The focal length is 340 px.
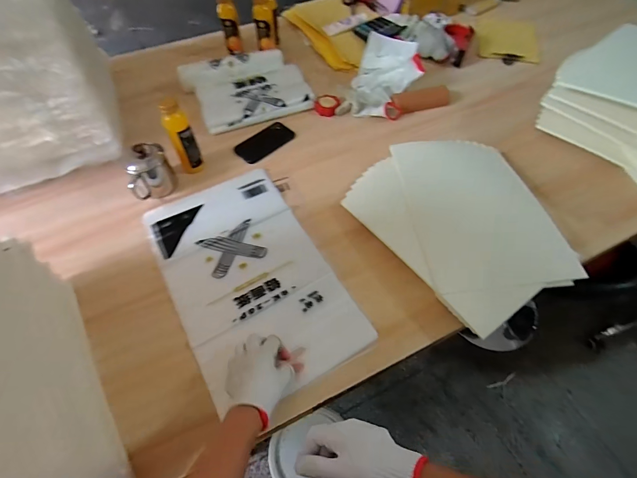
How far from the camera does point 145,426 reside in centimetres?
49.7

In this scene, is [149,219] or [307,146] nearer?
[149,219]

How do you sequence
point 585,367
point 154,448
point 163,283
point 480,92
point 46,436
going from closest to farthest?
1. point 46,436
2. point 154,448
3. point 163,283
4. point 480,92
5. point 585,367

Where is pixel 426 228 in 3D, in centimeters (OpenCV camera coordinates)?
(20.5, -1.9, 64.3)

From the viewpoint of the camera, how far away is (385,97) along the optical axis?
891 millimetres

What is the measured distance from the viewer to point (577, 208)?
2.330 ft

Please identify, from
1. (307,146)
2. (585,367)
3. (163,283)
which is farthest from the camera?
(585,367)

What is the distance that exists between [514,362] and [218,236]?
1268 millimetres

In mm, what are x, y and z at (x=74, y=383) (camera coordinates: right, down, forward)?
(-332, 197, 460)

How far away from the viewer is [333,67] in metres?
1.006

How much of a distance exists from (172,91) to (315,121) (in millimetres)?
396

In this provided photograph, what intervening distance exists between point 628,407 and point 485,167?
1.429m

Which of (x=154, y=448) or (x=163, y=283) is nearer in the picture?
(x=154, y=448)

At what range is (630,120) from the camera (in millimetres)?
680

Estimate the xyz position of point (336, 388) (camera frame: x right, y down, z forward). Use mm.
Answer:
(29, 238, 540)

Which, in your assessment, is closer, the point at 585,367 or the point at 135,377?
the point at 135,377

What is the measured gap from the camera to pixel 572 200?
0.717m

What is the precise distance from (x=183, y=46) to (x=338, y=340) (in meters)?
0.992

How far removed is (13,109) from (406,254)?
31.91 inches

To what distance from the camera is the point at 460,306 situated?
565 millimetres

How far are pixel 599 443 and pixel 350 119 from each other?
1.461m

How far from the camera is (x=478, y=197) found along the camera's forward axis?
61.7cm

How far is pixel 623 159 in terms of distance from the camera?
0.728 metres
